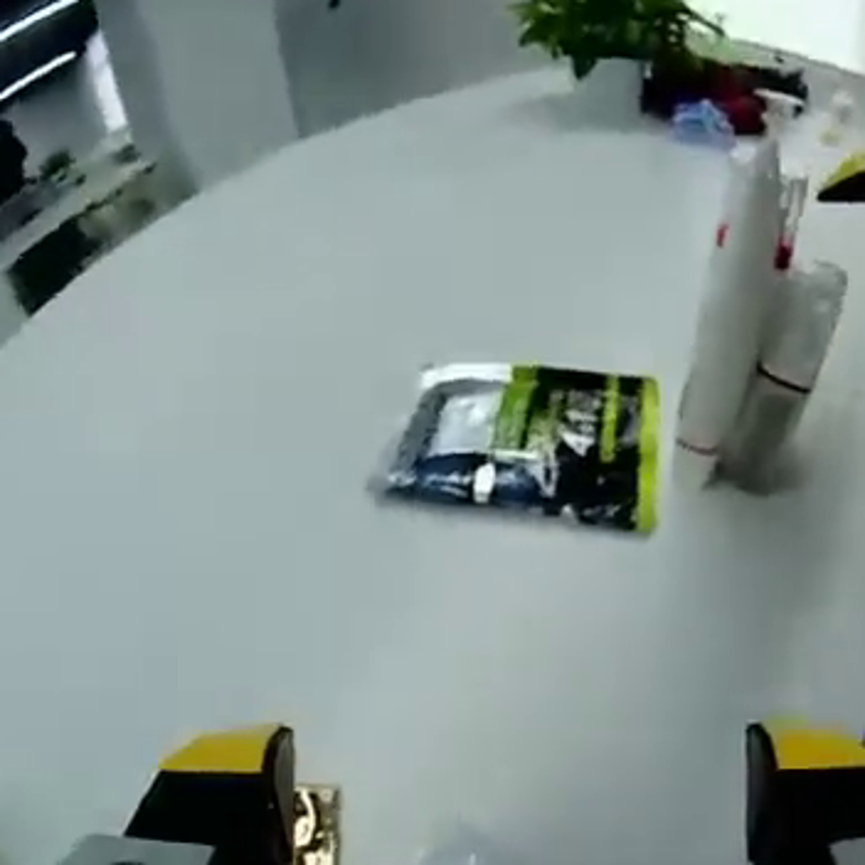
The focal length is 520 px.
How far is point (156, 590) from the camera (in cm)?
26.5
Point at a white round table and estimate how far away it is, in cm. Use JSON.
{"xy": [158, 518], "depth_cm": 29.6}
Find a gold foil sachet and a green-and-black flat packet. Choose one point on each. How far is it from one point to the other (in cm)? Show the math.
Gold foil sachet: at (316, 848), depth ≈ 18.4 cm
Green-and-black flat packet: at (533, 444), depth ≈ 30.1 cm
Gap in the image plane ≈ 21.1 cm
Depth gap = 30.1 - 18.4 = 11.7 cm
Distance = √(gap in the image plane² + depth gap²) = √(21.1² + 11.7²) = 24.1 cm
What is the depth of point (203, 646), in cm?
24.3
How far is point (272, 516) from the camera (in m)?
0.289
